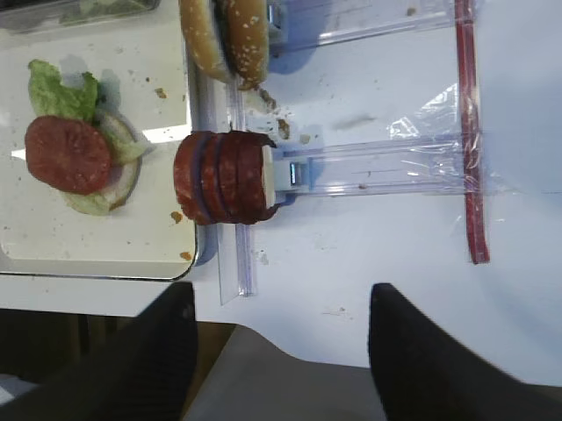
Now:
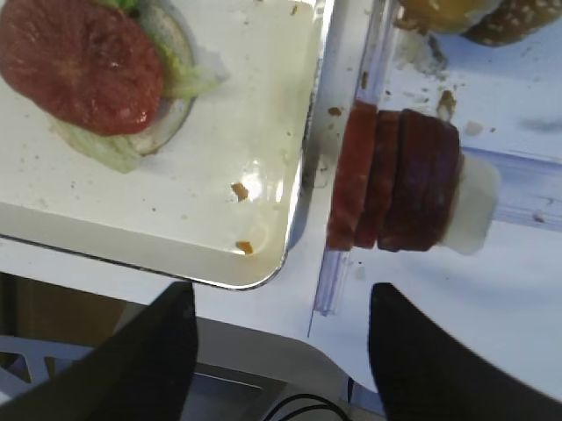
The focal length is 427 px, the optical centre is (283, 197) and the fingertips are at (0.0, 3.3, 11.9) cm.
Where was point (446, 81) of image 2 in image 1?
[279, 113]
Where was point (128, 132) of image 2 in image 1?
[96, 188]
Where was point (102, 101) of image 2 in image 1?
[80, 173]
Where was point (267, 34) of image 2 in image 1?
[172, 115]
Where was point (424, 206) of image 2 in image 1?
[238, 179]
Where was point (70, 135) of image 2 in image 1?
[70, 201]
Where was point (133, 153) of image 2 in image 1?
[104, 204]
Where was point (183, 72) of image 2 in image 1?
[121, 146]
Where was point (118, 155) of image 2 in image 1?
[93, 204]
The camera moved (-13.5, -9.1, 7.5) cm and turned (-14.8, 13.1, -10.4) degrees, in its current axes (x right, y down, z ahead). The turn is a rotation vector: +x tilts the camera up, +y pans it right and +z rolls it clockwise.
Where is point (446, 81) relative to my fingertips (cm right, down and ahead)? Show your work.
In image 1: (279, 113)
Lens distortion: small
Corrected for the turn = (279, 113) rotated by (14.8, -13.1, 10.4) degrees = (203, -23)
Parallax in x = 203 − 446 = -243 px
Pixels from centre = 203 − 283 = -80 px
Depth = (focal length × move right − pixels from centre × move ahead) / parallax = (427 × (-13.5) − (-80) × 7.5) / (-243) = (-5764.5 − (-600)) / (-243) = -5164.5 / (-243) = 21.3 cm
Right of the camera = (x − centre x) × depth / focal length = (446 − 283) × 21.3 / 427 = 8.1 cm
Down from the camera = (y − centre y) × depth / focal length = (81 − 197) × 21.3 / 427 = -5.8 cm
Offset = (right, down, depth) − fingertips = (8.1, -5.8, 21.3) − (0.0, 3.3, 11.9) = (8.1, -9.1, 9.4) cm
Is that point where the fingertips would close? no
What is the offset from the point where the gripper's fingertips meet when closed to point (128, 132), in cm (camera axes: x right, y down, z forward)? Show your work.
In image 1: (96, 188)
Lens distortion: small
Corrected for the turn = (96, 188) rotated by (14.8, -13.1, 10.4) degrees = (-34, 13)
Parallax in x = -34 − 128 = -162 px
Pixels from centre = -34 − 283 = -317 px
Depth = (focal length × move right − pixels from centre × move ahead) / parallax = (427 × (-13.5) − (-317) × 7.5) / (-162) = (-5764.5 − (-2377.5)) / (-162) = -3387 / (-162) = 20.9 cm
Right of the camera = (x − centre x) × depth / focal length = (128 − 283) × 20.9 / 427 = -7.6 cm
Down from the camera = (y − centre y) × depth / focal length = (132 − 197) × 20.9 / 427 = -3.2 cm
Offset = (right, down, depth) − fingertips = (-7.6, -3.2, 20.9) − (0.0, 3.3, 11.9) = (-7.6, -6.5, 9.0) cm
Is that point where the fingertips would close? no
